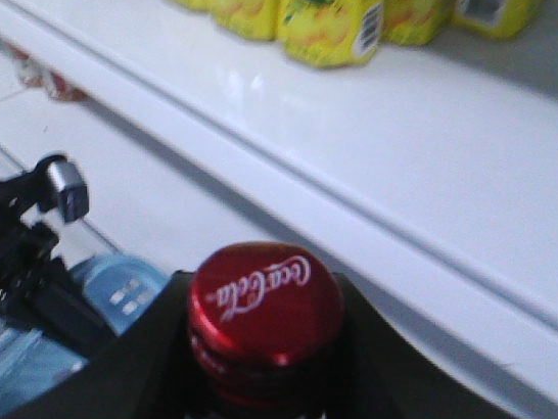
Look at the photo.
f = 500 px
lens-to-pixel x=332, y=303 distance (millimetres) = 93
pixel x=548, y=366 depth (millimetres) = 214
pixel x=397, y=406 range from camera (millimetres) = 69
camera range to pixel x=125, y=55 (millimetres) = 331
